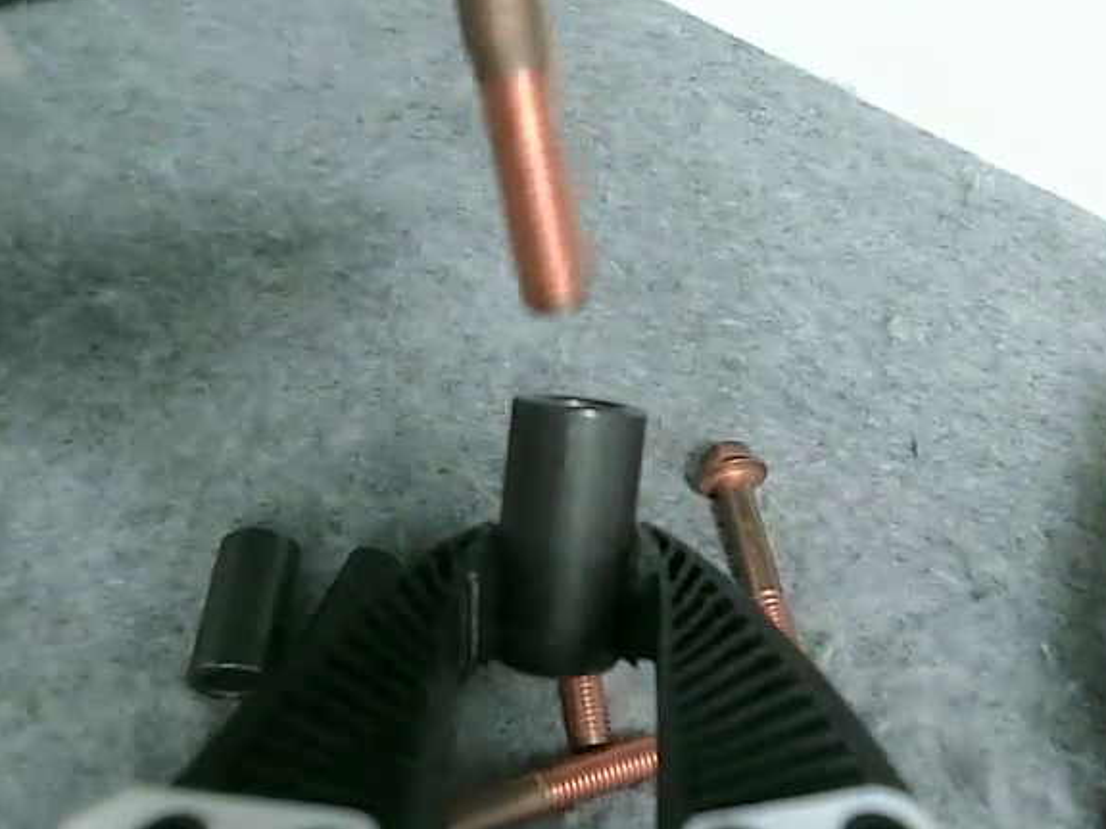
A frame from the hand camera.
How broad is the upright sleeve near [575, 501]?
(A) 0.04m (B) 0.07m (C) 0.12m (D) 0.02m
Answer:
(D) 0.02m
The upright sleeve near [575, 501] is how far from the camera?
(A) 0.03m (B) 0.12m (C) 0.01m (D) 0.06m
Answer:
(B) 0.12m
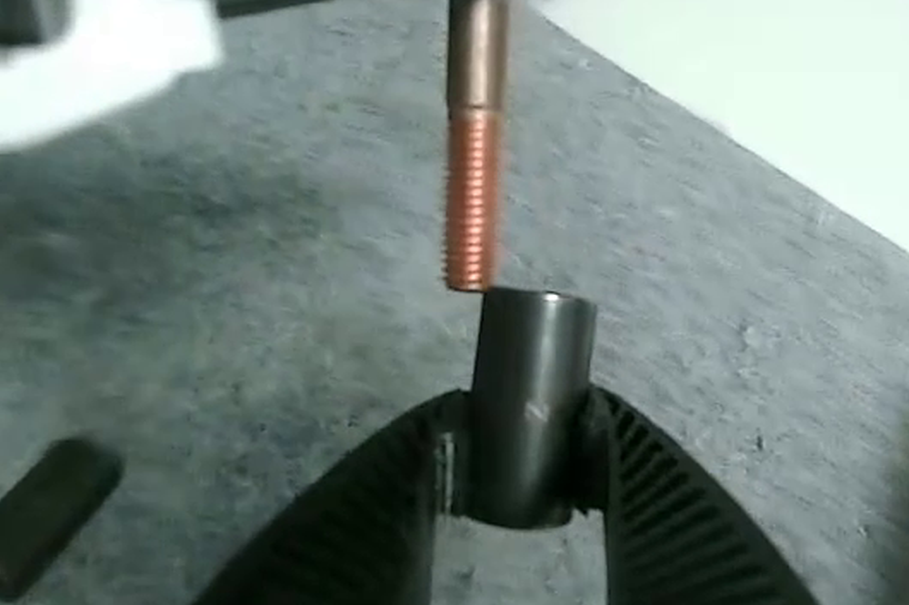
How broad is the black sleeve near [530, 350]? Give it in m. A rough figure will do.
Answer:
0.02m
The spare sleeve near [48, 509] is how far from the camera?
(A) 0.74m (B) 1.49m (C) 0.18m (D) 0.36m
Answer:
(C) 0.18m
